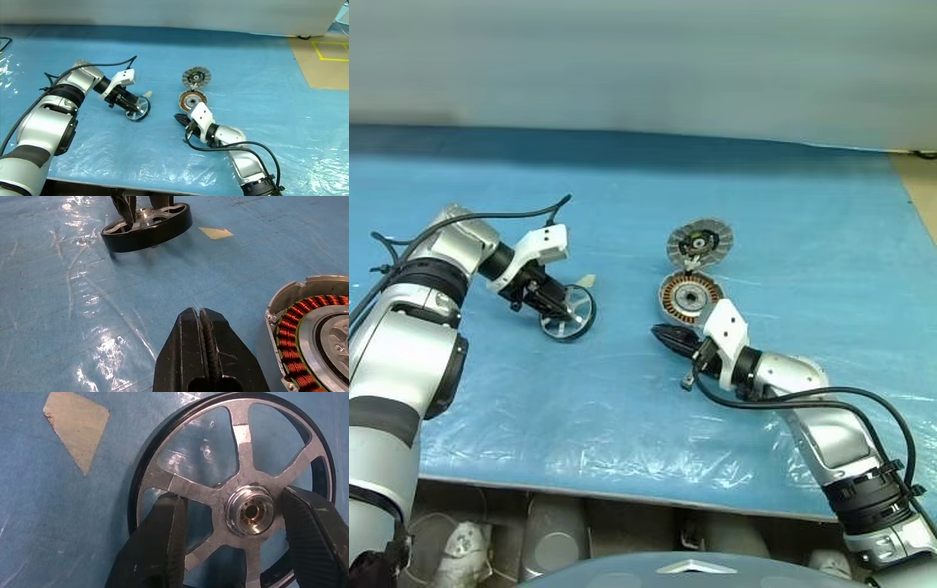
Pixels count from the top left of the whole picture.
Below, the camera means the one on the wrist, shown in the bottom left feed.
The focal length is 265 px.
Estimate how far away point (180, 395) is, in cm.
12.2
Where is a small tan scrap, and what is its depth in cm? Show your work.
Location: (75, 430)
Edge pixels: (47, 418), (98, 443)
Apparent span = √((98 - 47)² + (443 - 418)²) = 57 px
Real span ≈ 2.1 cm
Depth = focal length × real span / apparent span = 265 × 2.1 / 57 = 9.8 cm
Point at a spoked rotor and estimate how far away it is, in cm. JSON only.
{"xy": [242, 437], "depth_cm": 9.9}
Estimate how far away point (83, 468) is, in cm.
10.4
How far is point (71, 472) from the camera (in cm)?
10.3
